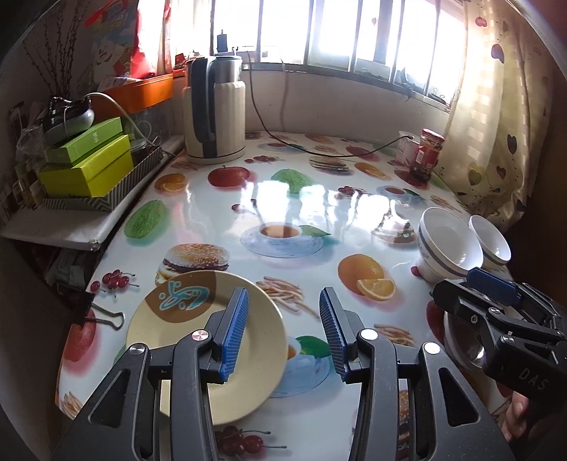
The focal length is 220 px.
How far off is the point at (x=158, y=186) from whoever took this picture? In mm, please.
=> It's 367 millimeters away.
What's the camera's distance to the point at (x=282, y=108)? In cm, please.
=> The camera is 57.5 centimeters from the point at (x=282, y=108).
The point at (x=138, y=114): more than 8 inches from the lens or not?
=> yes
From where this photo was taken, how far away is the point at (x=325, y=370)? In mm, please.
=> Roughly 176 millimeters.
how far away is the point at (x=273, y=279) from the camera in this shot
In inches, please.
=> Looks like 9.8 inches.
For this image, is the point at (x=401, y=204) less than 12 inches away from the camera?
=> no
